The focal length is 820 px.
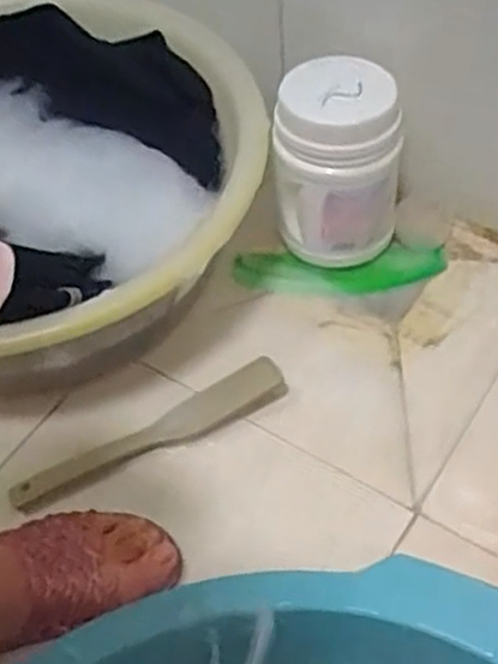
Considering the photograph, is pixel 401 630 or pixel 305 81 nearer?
pixel 401 630

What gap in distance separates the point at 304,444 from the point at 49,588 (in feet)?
0.740

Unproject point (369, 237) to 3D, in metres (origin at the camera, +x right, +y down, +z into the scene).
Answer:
(0.114, -0.088, 0.772)

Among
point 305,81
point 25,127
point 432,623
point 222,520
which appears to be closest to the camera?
point 432,623

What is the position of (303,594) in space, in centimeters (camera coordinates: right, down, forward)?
(2.6, 12.7, 38.9)

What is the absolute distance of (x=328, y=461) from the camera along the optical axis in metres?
0.654

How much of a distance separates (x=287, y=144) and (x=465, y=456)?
29.7cm

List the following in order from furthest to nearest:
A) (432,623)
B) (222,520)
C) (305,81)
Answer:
(305,81) > (222,520) > (432,623)

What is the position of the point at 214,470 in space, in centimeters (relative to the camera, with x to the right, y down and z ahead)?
(-2.7, 11.0, 65.2)

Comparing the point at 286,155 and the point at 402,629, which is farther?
the point at 286,155

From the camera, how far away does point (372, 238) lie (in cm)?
77.5

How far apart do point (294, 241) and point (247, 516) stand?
269 mm

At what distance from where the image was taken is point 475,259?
77.0 cm

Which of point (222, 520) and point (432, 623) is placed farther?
point (222, 520)

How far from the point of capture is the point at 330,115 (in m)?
0.665

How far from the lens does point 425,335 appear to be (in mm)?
731

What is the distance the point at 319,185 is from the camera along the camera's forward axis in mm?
704

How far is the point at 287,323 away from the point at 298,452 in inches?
5.17

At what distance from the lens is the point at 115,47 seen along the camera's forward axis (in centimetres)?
80.2

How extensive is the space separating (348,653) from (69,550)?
9.74 inches

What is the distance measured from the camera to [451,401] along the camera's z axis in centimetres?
67.3

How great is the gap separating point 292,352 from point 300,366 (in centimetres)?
1.6

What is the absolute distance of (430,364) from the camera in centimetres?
70.8
